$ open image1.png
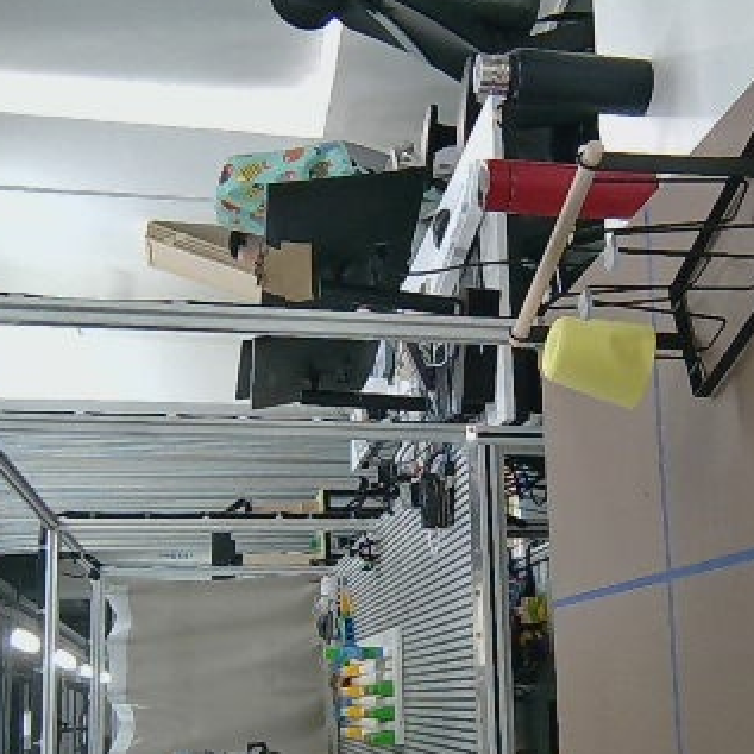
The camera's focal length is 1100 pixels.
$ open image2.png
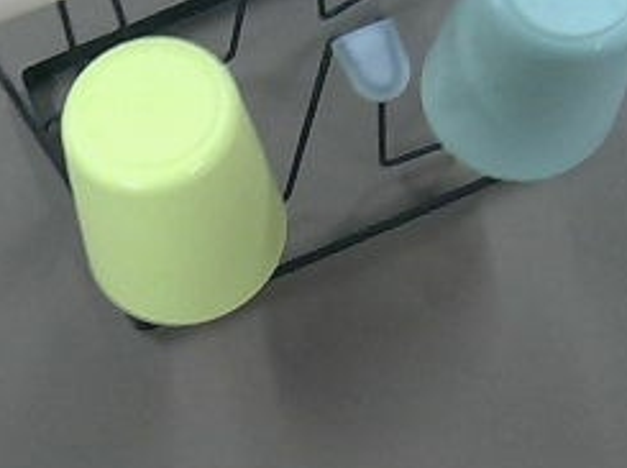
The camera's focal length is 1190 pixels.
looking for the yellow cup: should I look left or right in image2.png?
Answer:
left
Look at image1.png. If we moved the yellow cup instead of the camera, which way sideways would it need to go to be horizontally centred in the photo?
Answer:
left
